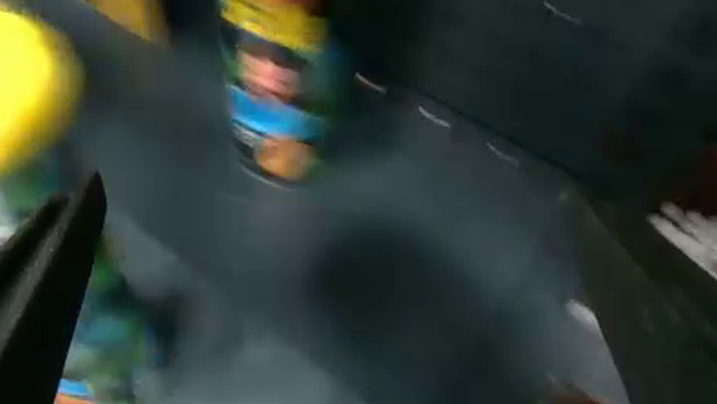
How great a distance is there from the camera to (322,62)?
1.054 ft

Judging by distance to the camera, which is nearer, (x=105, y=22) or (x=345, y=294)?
(x=345, y=294)

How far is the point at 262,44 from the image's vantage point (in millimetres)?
316

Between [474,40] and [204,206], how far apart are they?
7.76 inches

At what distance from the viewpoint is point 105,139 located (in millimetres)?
419

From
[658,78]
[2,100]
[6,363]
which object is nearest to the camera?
[6,363]

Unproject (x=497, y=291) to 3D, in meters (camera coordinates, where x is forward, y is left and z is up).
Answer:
(0.365, -0.081, -0.054)

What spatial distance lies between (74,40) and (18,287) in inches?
18.31

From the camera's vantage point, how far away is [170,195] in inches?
15.43

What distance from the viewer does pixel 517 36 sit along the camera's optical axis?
320 millimetres

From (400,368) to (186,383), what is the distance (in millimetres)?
119

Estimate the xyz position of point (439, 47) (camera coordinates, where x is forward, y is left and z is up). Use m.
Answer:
(0.354, -0.045, 0.090)

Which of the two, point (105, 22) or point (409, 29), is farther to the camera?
point (105, 22)

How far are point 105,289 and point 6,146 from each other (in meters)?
0.087

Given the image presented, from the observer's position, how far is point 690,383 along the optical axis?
86 mm

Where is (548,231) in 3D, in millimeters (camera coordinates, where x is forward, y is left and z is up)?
(390, -118, -19)

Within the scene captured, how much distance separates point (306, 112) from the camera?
1.140ft

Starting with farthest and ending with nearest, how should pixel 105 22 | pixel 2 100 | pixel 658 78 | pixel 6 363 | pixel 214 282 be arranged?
pixel 105 22, pixel 214 282, pixel 658 78, pixel 2 100, pixel 6 363

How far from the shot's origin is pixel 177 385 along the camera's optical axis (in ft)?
1.045

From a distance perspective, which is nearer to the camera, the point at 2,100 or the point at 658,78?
the point at 2,100

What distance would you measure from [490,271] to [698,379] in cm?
29.1

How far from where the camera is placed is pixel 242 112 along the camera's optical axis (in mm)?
363

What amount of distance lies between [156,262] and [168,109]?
0.138 meters
